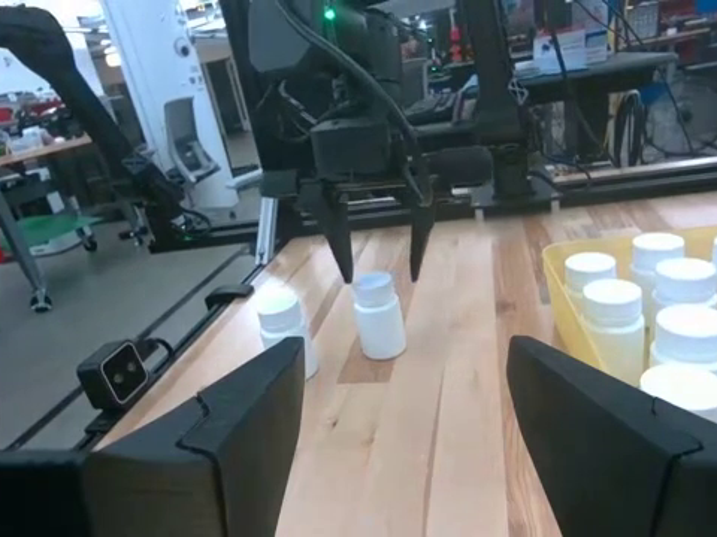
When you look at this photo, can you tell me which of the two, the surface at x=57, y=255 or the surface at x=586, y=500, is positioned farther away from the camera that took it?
The surface at x=57, y=255
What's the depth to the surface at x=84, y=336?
About 2.38 m
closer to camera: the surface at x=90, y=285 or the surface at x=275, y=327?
The surface at x=275, y=327
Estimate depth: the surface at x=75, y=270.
About 3.48 m
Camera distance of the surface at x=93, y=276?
About 3.24 m
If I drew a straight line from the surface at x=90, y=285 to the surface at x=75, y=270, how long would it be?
About 0.52 m
